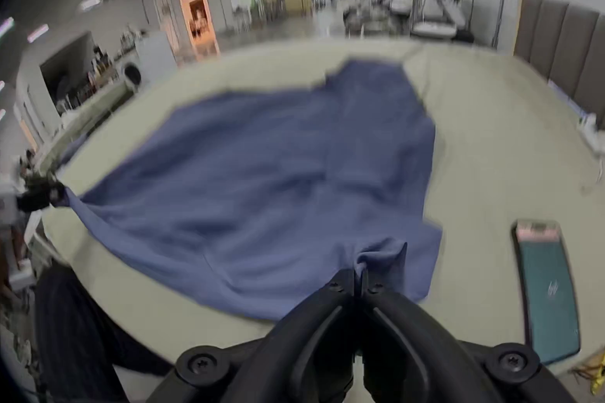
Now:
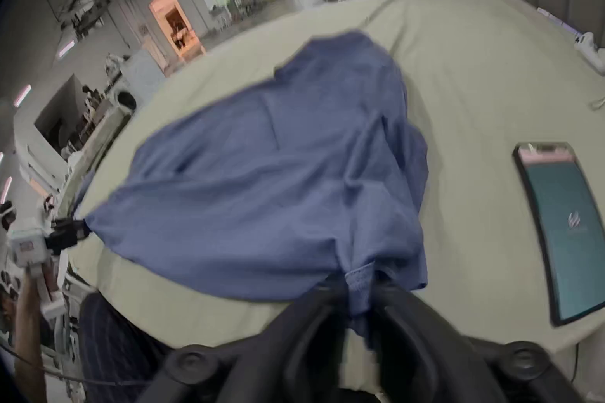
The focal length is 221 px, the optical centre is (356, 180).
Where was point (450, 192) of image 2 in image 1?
[454, 254]
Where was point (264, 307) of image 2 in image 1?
hidden
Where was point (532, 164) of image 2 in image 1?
[525, 241]
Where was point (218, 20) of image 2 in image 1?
[238, 21]
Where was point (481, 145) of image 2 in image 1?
[484, 215]
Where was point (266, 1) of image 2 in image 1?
[287, 15]
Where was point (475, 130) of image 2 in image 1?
[480, 200]
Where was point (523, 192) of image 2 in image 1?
[513, 260]
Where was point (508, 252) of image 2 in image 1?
[496, 309]
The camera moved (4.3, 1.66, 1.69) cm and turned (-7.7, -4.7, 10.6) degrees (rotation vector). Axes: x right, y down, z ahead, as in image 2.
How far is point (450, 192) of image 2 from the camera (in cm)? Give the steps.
Same point in image 1: (454, 254)
Lens distortion: too large to triangulate
Estimated depth ≈ 18.1 cm
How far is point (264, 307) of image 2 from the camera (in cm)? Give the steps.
Same point in image 1: hidden, so can't triangulate
Estimated depth ≈ 14.0 cm
